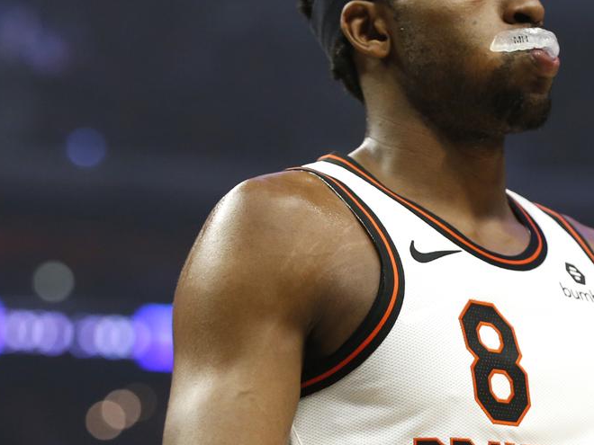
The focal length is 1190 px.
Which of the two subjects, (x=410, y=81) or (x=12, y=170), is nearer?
(x=410, y=81)

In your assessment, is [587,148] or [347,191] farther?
[587,148]

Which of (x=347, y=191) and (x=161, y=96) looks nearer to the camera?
(x=347, y=191)

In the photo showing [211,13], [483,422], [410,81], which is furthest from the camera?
[211,13]

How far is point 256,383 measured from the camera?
5.61 feet

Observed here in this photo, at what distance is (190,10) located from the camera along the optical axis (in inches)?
557

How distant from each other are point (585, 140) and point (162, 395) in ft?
21.2

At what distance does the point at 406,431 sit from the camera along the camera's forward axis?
69.3 inches

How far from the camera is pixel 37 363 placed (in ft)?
51.9

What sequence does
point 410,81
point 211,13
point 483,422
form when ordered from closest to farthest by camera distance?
point 483,422 → point 410,81 → point 211,13

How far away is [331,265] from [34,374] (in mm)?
14554

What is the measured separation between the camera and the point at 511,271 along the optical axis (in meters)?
2.00

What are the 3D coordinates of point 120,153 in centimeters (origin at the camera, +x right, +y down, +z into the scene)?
(-235, -92, 1580)

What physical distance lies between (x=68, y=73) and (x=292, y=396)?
13.5 meters

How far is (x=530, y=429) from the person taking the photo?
1.83 m

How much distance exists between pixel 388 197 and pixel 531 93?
312 mm

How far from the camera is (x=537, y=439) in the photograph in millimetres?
1839

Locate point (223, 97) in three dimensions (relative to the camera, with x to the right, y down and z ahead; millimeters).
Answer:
(-933, -1592, 15156)

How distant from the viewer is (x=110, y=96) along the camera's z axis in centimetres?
1500

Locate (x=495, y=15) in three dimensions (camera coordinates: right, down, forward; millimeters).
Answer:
(343, -358, 2062)

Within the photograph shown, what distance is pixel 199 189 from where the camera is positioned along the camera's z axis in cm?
1583

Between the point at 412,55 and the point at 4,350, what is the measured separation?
1408cm

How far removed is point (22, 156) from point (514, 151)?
636 centimetres
